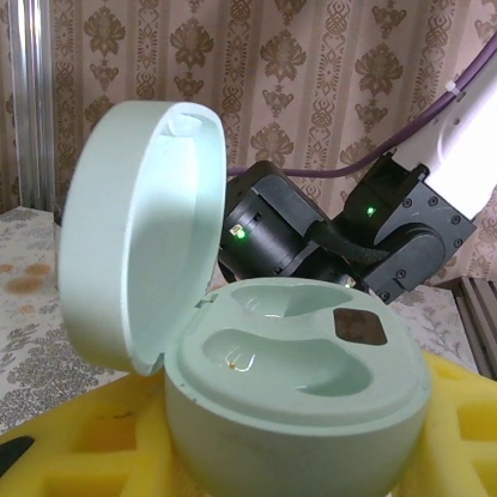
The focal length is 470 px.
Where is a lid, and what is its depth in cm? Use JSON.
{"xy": [115, 236], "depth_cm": 5.1}
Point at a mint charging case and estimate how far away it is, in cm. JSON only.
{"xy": [320, 422], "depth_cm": 5.4}
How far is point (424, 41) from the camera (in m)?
0.65
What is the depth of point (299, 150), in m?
0.72
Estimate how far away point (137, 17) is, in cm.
70.1
